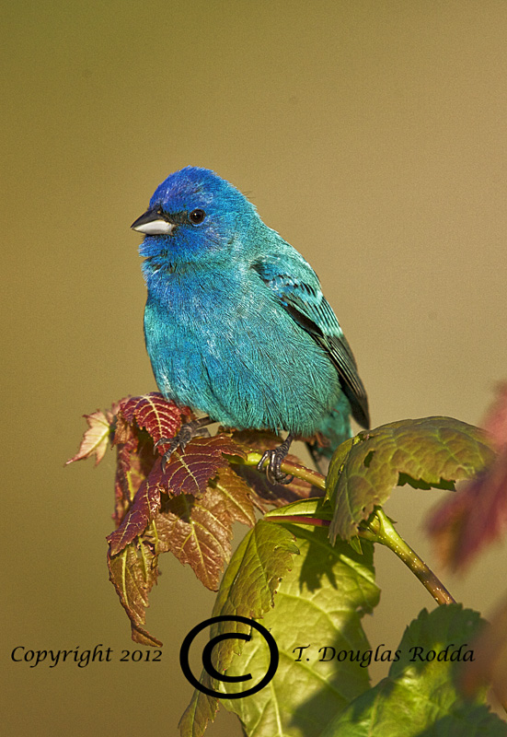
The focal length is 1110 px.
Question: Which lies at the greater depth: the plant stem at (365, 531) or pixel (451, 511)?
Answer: plant stem at (365, 531)

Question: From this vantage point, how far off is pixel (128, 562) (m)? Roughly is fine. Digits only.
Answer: 0.36

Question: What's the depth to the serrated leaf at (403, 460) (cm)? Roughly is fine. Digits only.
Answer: 32

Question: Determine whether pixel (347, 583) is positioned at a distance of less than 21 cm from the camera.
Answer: no

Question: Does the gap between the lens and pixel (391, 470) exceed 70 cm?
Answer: no

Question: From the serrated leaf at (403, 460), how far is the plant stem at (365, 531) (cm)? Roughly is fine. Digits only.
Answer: 3

